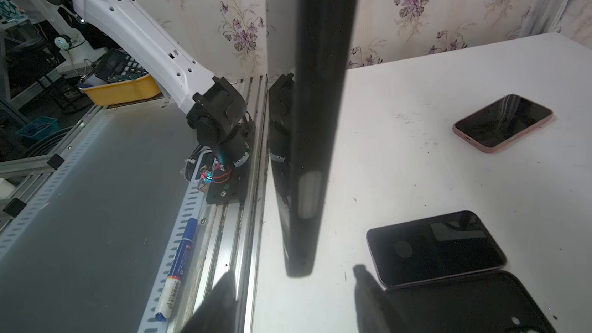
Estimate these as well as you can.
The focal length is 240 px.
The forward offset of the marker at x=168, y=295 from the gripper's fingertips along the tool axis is 13.3 centimetres.
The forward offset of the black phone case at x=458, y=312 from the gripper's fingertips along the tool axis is 9.4 centimetres.
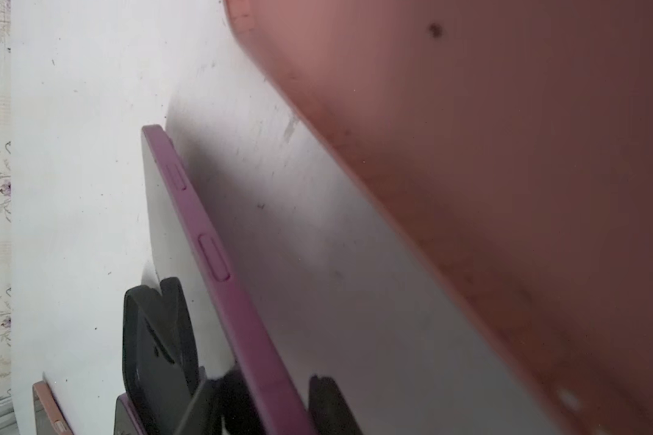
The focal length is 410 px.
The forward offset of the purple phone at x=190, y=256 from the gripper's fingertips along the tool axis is 2.3 centimetres.
